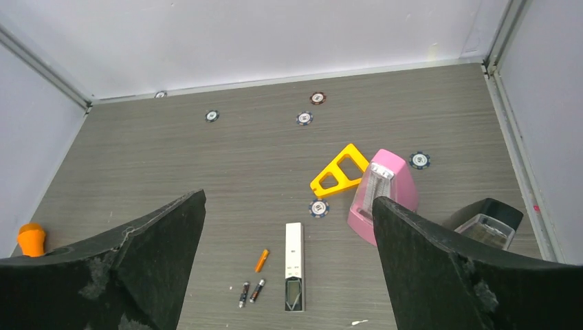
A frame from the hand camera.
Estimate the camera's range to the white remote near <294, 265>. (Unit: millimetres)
Around 520 millimetres.
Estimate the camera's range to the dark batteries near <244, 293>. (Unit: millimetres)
Around 536 millimetres.
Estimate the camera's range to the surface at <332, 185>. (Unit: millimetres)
Around 602 millimetres.
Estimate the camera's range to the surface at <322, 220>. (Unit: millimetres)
Around 575 millimetres.
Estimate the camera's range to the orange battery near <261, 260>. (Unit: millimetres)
Around 554 millimetres.
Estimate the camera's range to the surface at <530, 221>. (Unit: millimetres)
Around 499 millimetres.
